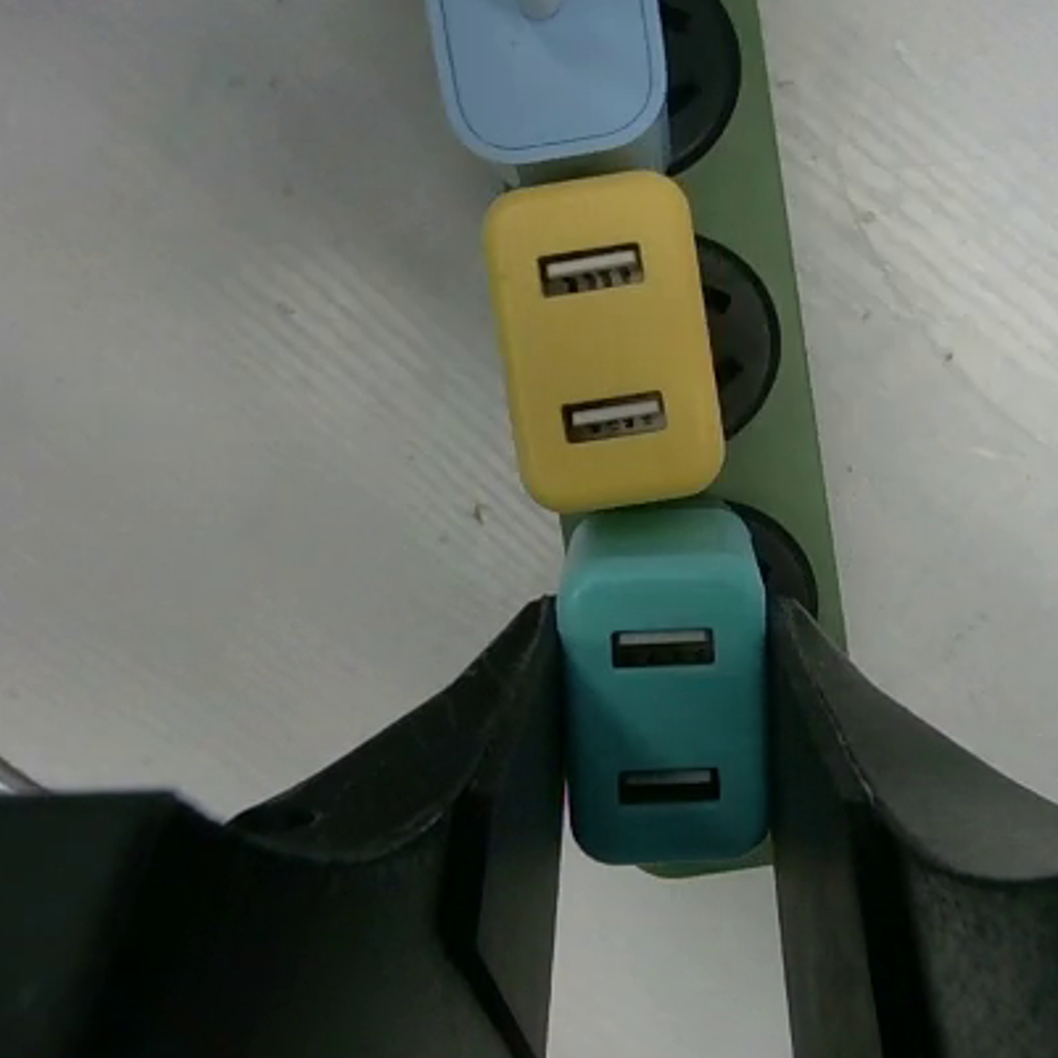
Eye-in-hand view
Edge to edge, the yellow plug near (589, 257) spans 1.0 in.
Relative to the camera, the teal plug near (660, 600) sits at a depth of 4.9 in.
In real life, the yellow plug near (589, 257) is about 1.5 in long.
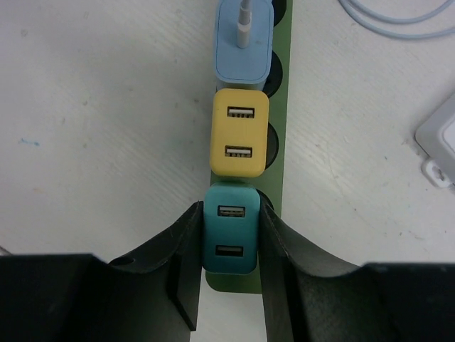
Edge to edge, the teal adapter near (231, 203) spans 0.8 in.
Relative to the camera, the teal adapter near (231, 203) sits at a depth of 5.1 in.
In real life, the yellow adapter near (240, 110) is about 1.6 in long.
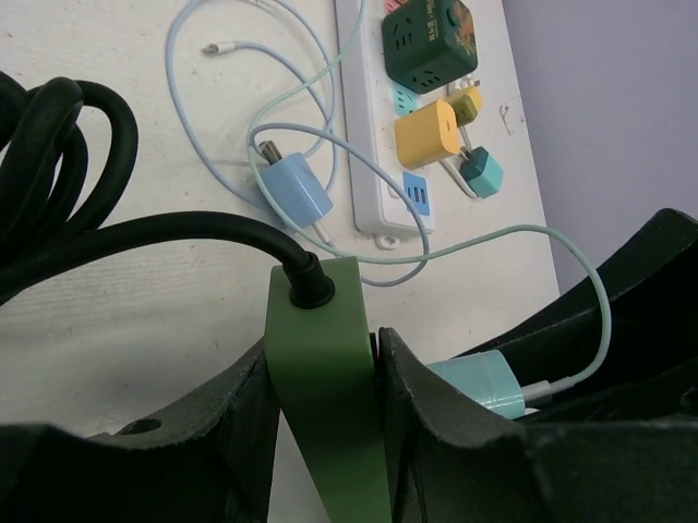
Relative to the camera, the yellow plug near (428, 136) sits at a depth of 12.7 in.
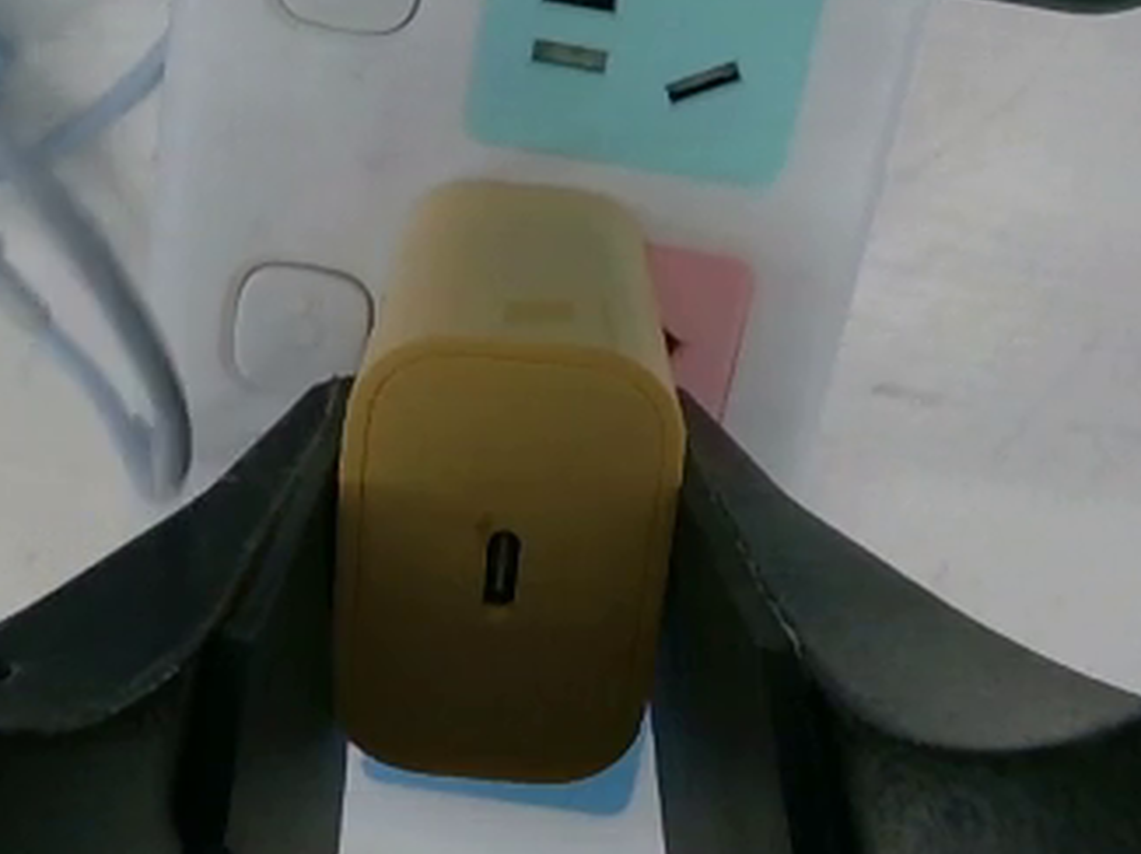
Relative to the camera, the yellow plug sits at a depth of 4.2 in.
